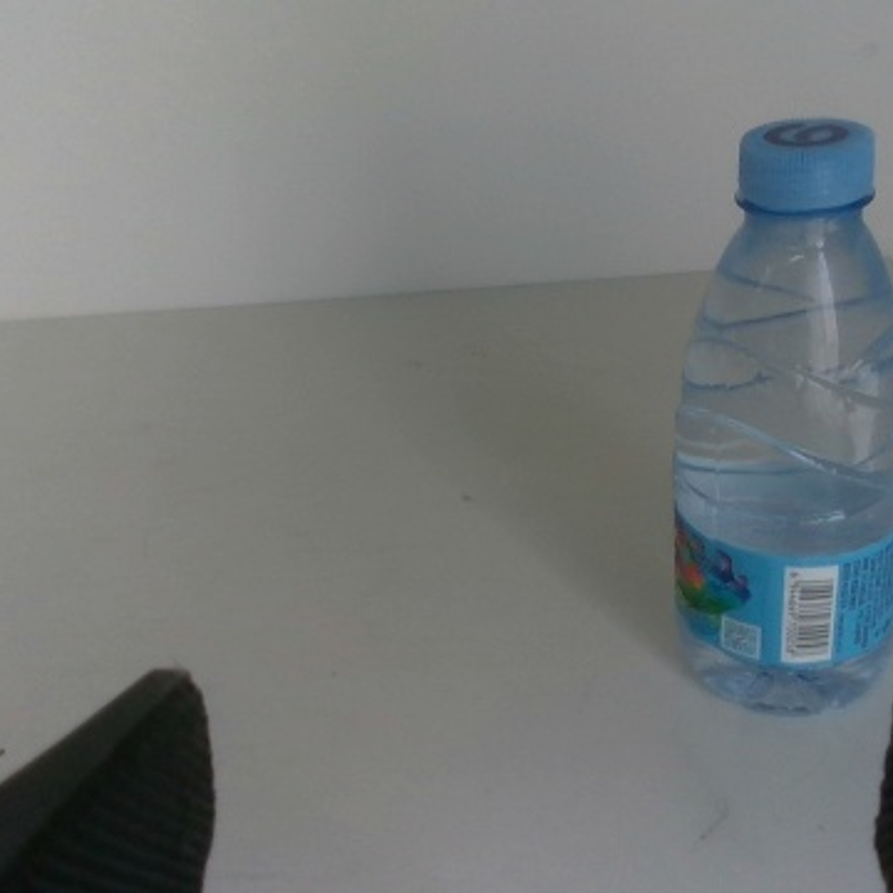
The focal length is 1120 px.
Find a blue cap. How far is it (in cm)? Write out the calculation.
Location: (807, 157)
Edge pixels: (740, 166), (871, 166)
Size in the image = 871 − 740 = 131 px
True size ≈ 3.0 cm
Depth = focal length × true size / size in the image = 1120 × 3.0 / 131 = 25.6 cm
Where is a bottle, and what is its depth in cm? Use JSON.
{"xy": [797, 400], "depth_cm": 29.2}
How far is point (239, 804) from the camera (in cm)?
32.6
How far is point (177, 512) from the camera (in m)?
0.461
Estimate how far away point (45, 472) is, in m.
0.495
